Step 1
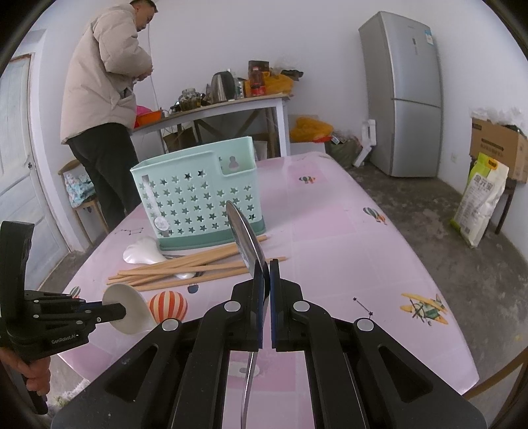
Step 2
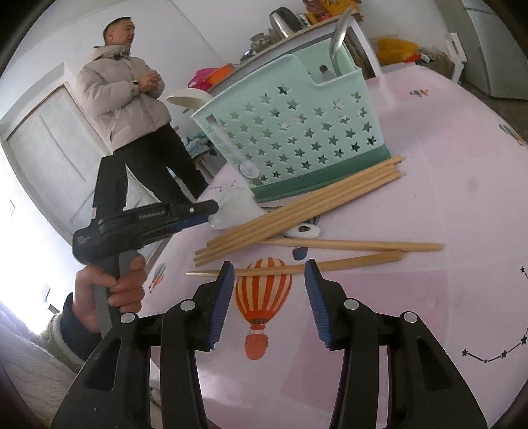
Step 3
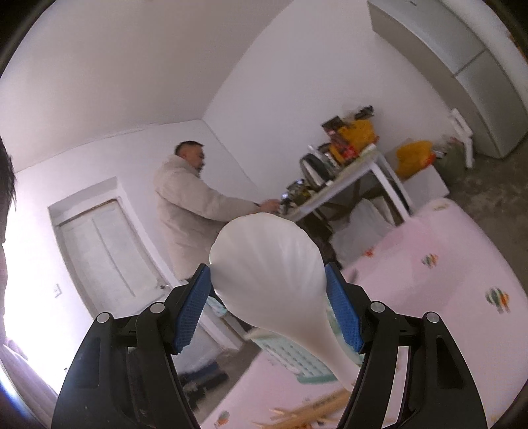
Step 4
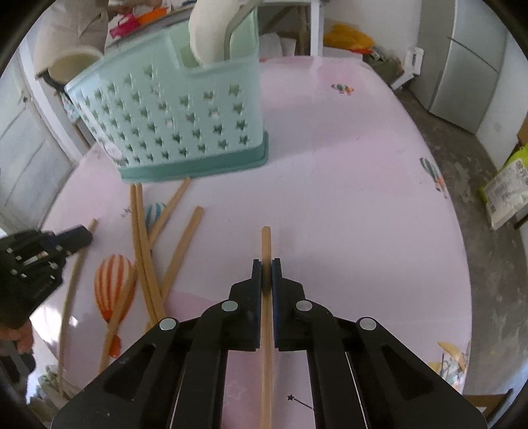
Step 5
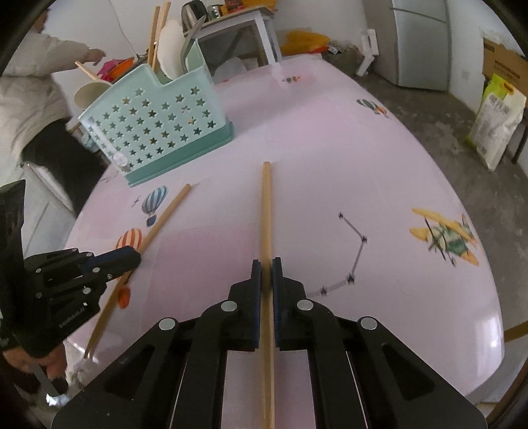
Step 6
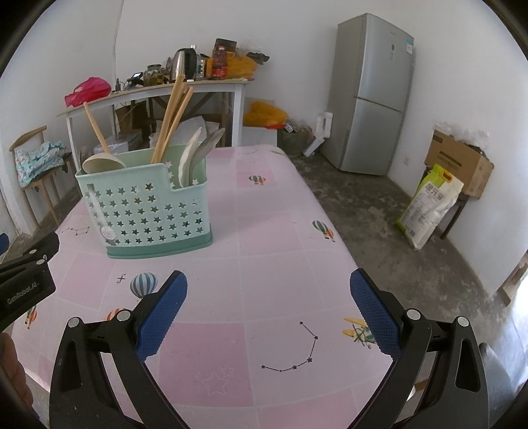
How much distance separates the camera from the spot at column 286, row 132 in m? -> 1.73 m
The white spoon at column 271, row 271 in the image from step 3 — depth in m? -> 0.11 m
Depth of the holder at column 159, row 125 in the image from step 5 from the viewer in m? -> 0.19 m
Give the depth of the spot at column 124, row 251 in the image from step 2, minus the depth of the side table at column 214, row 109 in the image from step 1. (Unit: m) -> -0.70 m
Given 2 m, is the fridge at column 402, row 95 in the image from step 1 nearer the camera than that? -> yes
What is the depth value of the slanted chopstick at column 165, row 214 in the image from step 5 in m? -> 0.19 m
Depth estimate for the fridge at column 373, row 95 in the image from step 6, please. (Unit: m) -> 1.35 m
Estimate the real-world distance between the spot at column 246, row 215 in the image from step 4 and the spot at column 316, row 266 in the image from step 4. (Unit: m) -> 0.07 m
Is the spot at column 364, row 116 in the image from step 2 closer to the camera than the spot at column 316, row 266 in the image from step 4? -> no
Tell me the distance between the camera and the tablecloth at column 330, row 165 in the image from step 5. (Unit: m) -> 0.17 m
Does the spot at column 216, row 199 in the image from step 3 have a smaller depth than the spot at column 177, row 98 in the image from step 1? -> yes
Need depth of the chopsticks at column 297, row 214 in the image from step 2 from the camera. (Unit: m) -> 0.19 m
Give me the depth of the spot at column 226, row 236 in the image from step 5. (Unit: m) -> 0.15 m
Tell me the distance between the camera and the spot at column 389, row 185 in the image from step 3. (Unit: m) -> 0.77 m
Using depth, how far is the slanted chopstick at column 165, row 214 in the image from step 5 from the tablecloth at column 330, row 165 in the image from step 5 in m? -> 0.17 m
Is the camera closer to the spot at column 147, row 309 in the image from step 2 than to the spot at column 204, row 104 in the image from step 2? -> no
